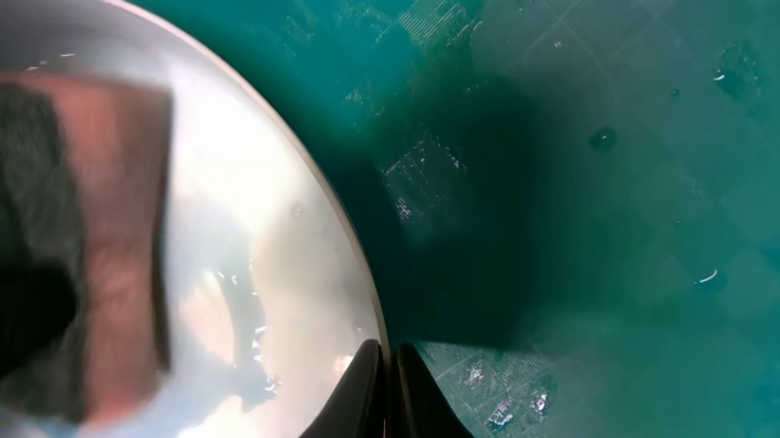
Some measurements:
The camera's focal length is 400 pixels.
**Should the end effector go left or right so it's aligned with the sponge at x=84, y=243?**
Left, that's it.

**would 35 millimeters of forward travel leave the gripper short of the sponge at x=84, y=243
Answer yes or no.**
No

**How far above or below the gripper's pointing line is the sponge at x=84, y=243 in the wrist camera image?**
Around 23 millimeters up, I think.

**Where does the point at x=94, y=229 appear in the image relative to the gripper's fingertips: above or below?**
The point at x=94, y=229 appears above the gripper's fingertips in the image.

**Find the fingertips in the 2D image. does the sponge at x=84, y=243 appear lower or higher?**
In the 2D image, the sponge at x=84, y=243 appears higher than the fingertips.

